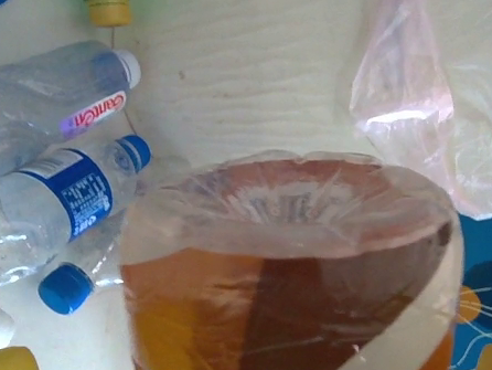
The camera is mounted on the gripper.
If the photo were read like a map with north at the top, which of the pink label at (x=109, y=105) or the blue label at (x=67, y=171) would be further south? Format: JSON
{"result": "the blue label"}

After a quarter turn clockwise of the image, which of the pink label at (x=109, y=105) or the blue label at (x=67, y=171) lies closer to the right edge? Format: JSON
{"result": "the pink label"}

